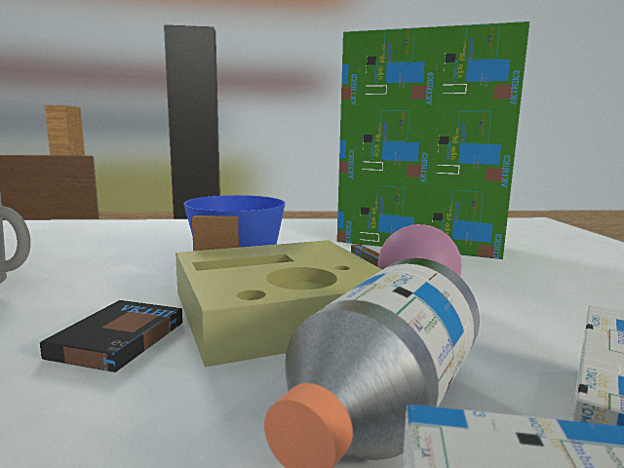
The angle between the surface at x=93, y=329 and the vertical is 90°.
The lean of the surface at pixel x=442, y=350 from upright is 24°.
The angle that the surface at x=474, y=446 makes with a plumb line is 90°.
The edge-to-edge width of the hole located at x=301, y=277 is 0.052 meters.
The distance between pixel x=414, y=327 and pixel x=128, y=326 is 0.199 meters.
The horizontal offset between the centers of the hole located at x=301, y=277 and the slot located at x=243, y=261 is 0.060 meters.
